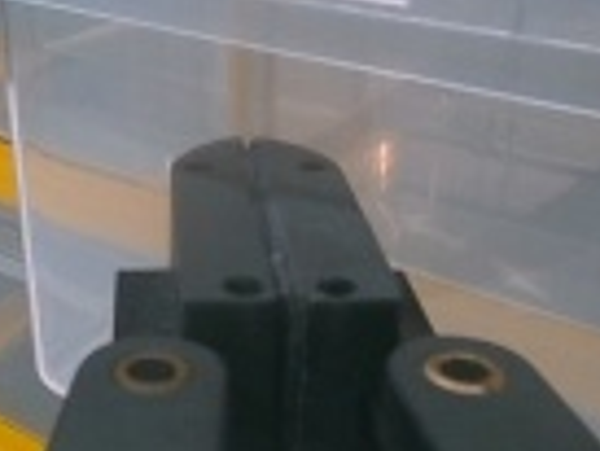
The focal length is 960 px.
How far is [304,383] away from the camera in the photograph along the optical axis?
8.5 centimetres

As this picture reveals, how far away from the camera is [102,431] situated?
6.6cm

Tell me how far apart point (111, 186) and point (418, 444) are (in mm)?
103

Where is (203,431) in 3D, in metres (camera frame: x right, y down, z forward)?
(-0.007, 0.014, 0.067)

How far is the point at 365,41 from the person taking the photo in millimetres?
96

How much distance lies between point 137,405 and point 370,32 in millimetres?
45

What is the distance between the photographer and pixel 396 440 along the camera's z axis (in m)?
0.073

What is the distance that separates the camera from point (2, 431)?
28.1cm

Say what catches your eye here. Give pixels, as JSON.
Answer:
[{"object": "open drawer", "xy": [554, 116]}]

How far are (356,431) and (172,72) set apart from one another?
0.072 metres

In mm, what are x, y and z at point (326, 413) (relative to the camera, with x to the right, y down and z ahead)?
(2, 16, 86)

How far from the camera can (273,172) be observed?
0.116m

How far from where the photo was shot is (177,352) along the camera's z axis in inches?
2.98

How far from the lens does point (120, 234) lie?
164mm
